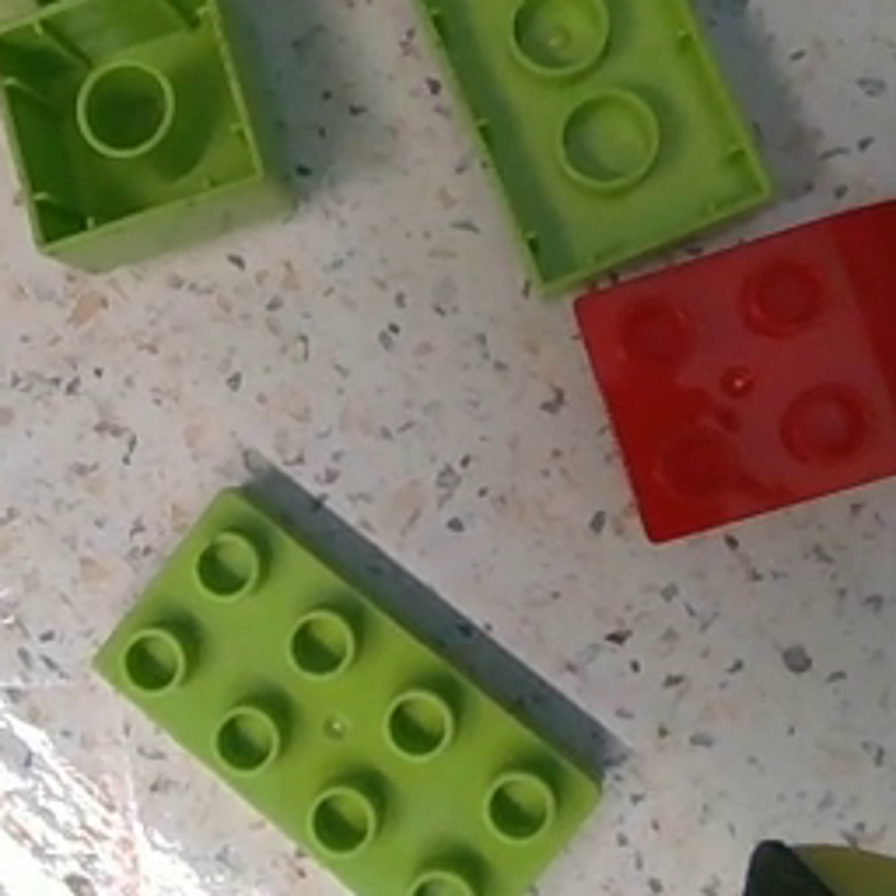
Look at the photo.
If the small green studded plastic brick seen at column 253, row 652 were slid straight up to the top edge of the photo, would it still be in the right half?
Answer:
no
If the camera panned left, would the red lego seen at column 796, row 365's distance from the centre of the view grow?
Answer:
yes
Going left to right through the image, is the small green studded plastic brick seen at column 253, row 652 the first of the small green studded plastic brick seen at column 253, row 652 and the red lego seen at column 796, row 365 you would count?
Answer:
yes
